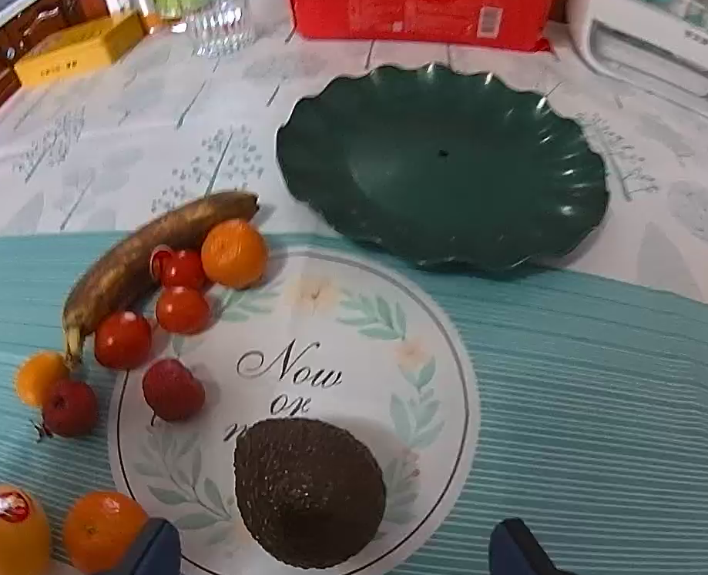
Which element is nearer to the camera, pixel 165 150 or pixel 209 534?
pixel 209 534

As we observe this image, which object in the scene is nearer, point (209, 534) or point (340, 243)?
point (209, 534)

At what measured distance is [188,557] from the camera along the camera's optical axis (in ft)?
0.622

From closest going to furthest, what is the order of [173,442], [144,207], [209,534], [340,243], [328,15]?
1. [209,534]
2. [173,442]
3. [340,243]
4. [144,207]
5. [328,15]

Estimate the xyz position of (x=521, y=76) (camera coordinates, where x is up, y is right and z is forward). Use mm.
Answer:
(233, 174, 447)

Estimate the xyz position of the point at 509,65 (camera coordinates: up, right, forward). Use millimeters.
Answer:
(253, 168, 461)

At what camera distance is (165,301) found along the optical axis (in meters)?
0.254

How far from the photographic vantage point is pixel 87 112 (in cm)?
45.4

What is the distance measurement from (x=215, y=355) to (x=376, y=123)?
0.747 feet

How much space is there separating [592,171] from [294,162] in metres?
0.216

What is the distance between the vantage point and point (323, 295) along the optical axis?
0.911 ft

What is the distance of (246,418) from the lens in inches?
9.19

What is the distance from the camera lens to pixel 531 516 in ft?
0.650

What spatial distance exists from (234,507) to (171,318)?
0.111 meters

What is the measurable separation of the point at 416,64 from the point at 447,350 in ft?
1.112

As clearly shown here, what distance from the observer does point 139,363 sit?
250 millimetres

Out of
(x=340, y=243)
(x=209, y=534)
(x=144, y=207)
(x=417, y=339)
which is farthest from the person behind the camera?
(x=144, y=207)

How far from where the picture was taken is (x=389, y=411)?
0.233 metres

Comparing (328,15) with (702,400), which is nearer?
(702,400)

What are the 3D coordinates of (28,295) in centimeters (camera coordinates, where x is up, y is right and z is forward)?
(0.8, -24.3, 29.6)

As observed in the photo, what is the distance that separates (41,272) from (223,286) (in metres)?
0.162

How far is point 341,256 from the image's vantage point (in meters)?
0.295

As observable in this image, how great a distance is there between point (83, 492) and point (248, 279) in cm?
15.4
